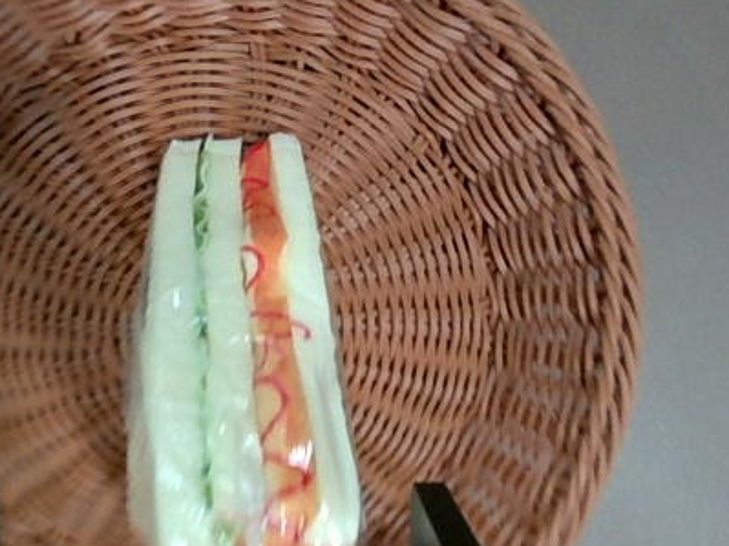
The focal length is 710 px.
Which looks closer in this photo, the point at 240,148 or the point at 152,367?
the point at 152,367

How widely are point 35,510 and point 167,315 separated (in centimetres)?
12.6

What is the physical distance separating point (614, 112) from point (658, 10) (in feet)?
0.15

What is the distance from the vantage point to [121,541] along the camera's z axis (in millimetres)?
271

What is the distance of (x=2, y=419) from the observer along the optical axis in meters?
0.26

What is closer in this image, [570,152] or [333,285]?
[570,152]

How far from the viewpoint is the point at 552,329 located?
0.894 feet

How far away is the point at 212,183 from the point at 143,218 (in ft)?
0.14

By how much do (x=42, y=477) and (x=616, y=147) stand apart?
0.870 ft

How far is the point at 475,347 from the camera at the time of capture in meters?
0.29

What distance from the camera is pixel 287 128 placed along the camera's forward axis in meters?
0.26

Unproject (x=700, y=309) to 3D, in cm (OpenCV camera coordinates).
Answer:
(14.6, 1.6, 32.2)

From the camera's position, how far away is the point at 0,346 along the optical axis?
0.822 ft

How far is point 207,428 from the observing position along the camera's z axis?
173 mm

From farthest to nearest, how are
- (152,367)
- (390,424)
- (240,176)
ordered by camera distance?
(390,424)
(240,176)
(152,367)

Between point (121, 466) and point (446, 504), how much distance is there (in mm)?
171

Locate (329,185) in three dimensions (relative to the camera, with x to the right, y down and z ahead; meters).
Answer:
(-0.014, -0.033, 0.269)

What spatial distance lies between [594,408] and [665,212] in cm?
10.3

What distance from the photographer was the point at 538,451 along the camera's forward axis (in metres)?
0.27

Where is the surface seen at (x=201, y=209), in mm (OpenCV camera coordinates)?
(-52, -20, 221)

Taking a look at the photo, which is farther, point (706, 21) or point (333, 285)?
point (706, 21)

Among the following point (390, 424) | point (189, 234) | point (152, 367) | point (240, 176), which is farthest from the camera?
point (390, 424)

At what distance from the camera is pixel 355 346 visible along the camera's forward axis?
0.28 meters
